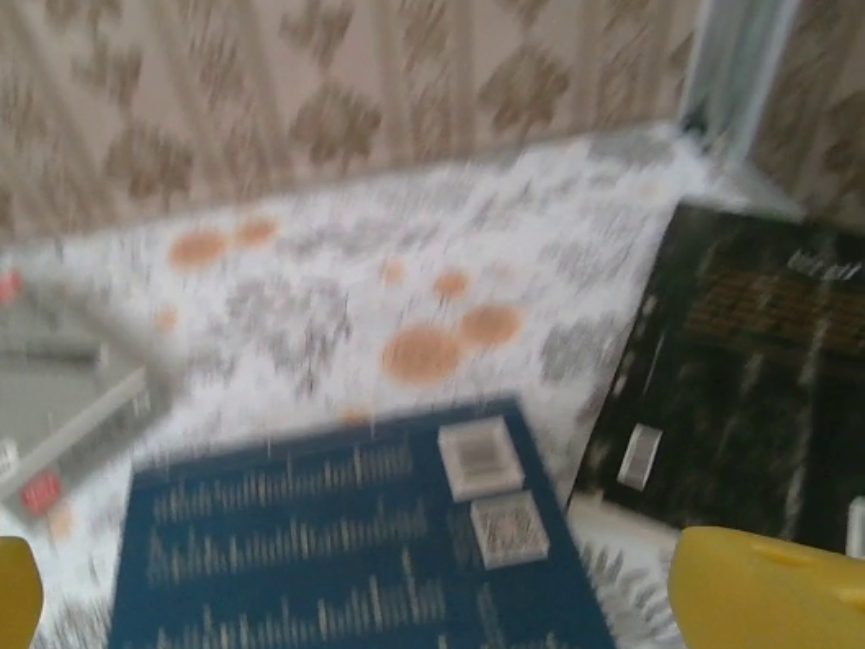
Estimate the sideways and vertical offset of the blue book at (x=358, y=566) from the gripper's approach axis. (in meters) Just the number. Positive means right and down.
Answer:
[0.004, 0.120]
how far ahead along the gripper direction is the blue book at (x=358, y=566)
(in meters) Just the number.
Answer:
0.114
